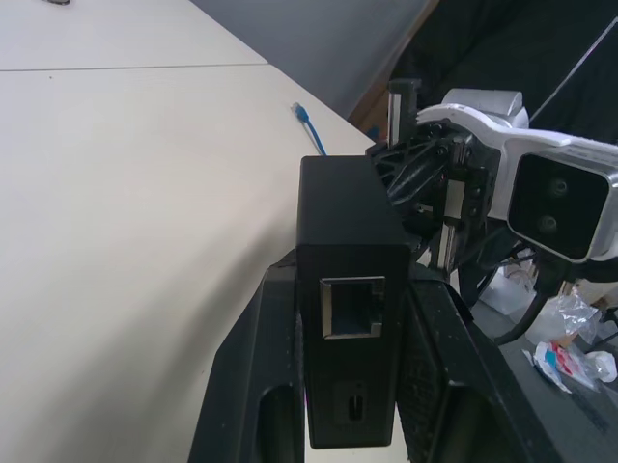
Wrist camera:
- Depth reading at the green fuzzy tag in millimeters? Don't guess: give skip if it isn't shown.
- skip
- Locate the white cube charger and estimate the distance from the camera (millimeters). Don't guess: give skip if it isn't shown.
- skip
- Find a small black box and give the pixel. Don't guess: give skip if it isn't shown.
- [348, 290]
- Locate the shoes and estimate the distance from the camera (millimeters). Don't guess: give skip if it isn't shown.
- skip
